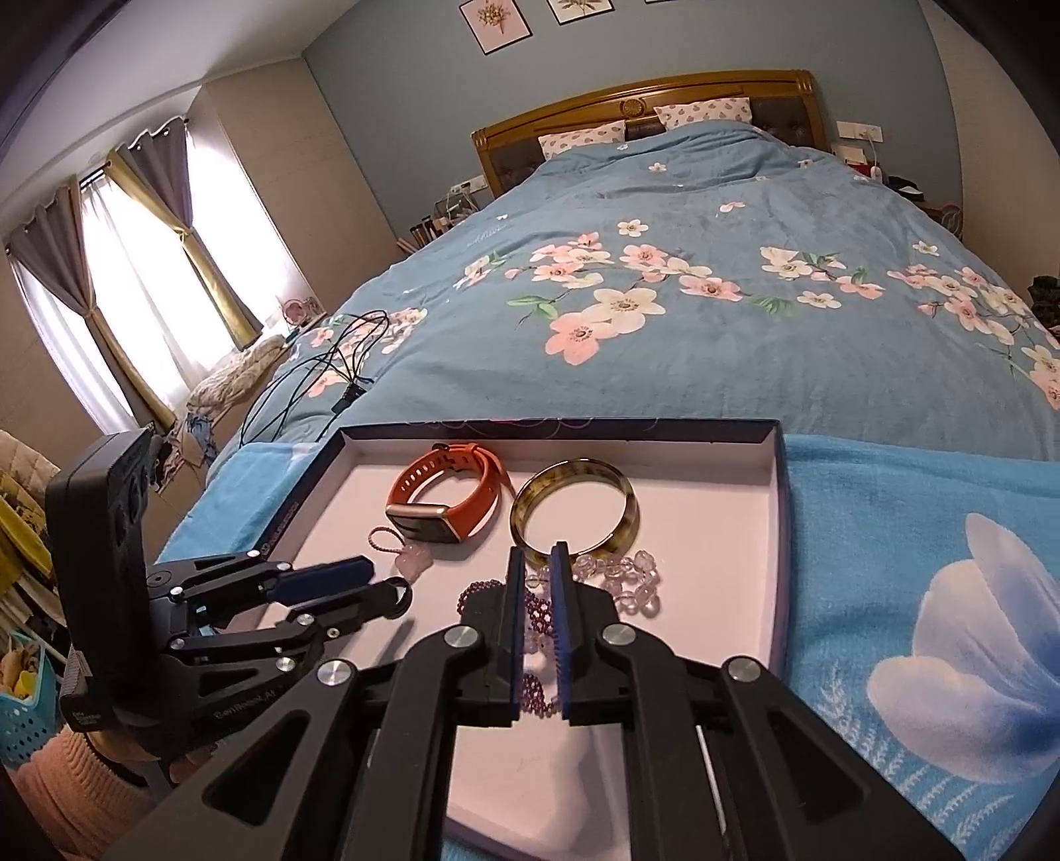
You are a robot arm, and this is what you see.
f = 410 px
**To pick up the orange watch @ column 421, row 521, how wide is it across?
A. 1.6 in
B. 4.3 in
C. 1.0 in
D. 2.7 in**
D.

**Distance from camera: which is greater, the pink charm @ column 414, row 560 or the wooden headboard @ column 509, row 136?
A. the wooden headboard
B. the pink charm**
A.

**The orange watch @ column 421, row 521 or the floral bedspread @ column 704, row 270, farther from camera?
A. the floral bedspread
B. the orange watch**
A.

